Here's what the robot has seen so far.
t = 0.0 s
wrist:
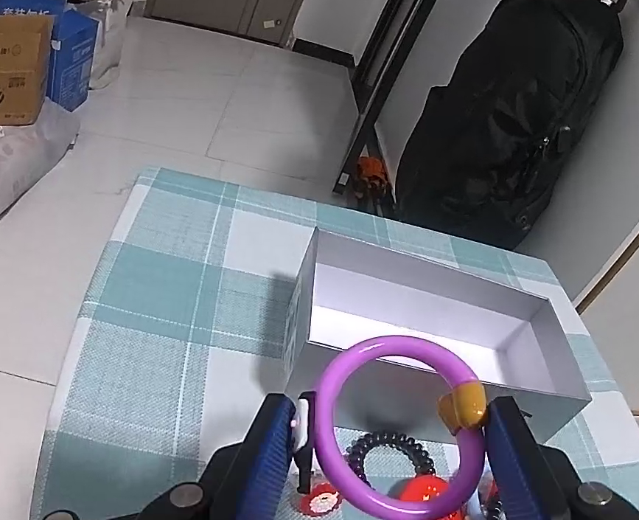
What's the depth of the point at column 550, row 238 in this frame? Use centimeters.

60.1 centimeters

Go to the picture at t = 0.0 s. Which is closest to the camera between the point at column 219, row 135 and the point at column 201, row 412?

The point at column 201, row 412

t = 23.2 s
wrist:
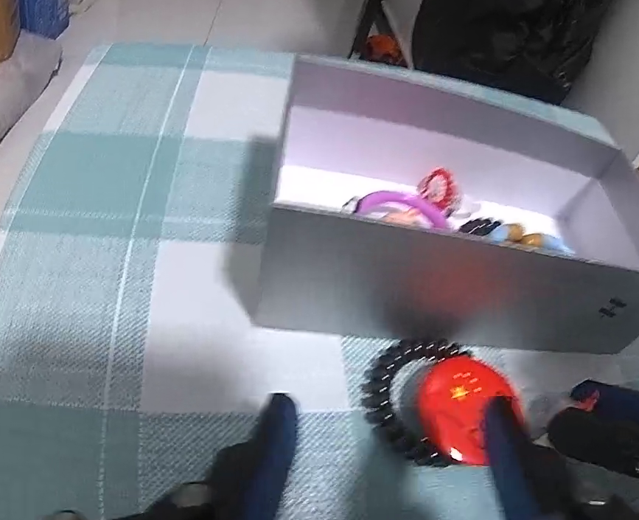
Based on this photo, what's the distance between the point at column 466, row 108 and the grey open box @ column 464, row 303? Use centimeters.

10.0 centimeters

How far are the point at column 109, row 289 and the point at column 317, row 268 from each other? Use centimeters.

8.5 centimeters

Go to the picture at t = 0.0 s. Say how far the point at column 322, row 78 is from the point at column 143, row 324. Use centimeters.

208.3 centimeters

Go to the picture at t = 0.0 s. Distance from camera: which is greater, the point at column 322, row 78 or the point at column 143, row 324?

The point at column 322, row 78

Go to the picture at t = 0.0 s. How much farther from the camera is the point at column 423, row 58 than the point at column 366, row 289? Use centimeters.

96.1 centimeters

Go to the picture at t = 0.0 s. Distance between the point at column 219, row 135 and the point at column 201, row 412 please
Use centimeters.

125.7 centimeters

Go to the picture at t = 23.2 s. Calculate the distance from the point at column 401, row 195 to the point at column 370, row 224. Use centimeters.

8.7 centimeters

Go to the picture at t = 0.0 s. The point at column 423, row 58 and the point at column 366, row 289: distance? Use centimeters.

118.5 centimeters

